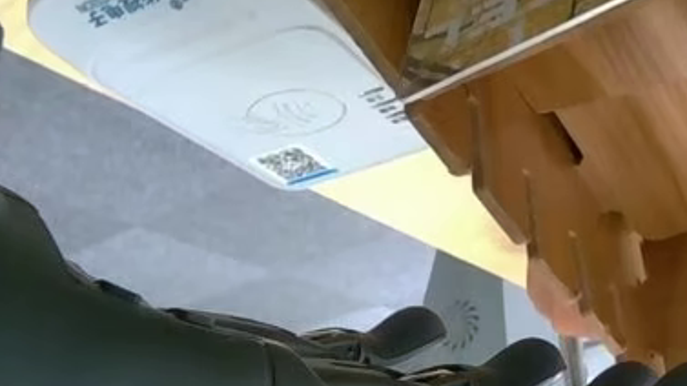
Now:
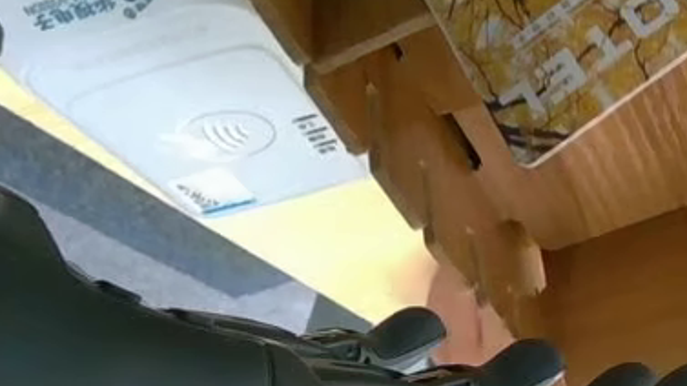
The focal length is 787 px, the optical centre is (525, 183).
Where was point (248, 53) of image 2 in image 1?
[303, 34]
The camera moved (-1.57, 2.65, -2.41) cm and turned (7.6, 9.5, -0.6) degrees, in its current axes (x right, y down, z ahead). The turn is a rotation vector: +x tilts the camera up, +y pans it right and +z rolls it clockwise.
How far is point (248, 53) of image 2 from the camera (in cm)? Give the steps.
Same point in image 1: (303, 34)
Lens distortion: small
With the camera's turn undone = (303, 34) rotated by (-7.6, -9.5, 0.6) degrees = (160, 131)
Shift in x = 160 - 248 = -88 px
Pixels from centre = 160 - 525 = -365 px
Depth = (focal length · move right - pixels from centre · move ahead) / shift = (787 · (-1.57) - (-365) · (-2.41)) / (-88) = (-1235.59 - 879.65) / (-88) = -2115.24 / (-88) = 24.0 cm
